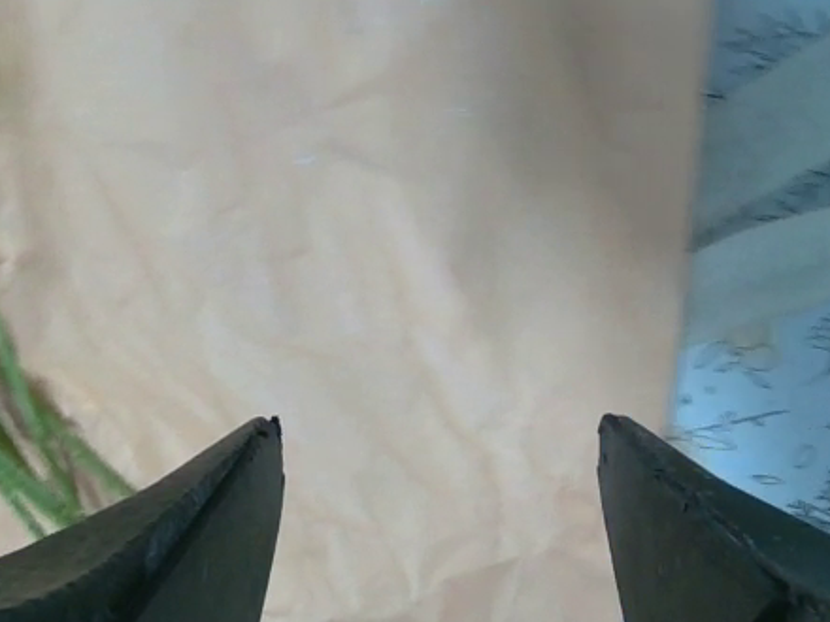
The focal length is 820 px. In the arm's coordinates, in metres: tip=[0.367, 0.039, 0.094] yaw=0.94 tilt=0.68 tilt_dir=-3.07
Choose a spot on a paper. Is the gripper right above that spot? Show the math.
Paper: pixel (327, 129)
Spot straight below the gripper: (577, 306)
Error right in the image ~ -0.064 m
Error up in the image ~ 0.044 m
Image right, in the arm's axes = (cos(yaw), sin(yaw)) = (cos(0.94), sin(0.94)) = (0.590, 0.808)
Image up, in the arm's axes = (-sin(yaw), cos(yaw)) = (-0.808, 0.590)
Move = error right * image right + error up * image up = -0.064 * (0.590, 0.808) + 0.044 * (-0.808, 0.590) = (-0.073, -0.026) m
Goal = tip + move = (0.367, 0.039) + (-0.073, -0.026) = (0.294, 0.013) m
Distance to move = sqrt((-0.073)**2 + (-0.026)**2) = 0.077 m
Lined up (within 0.02 m)? 0.077 >= 0.02, so no
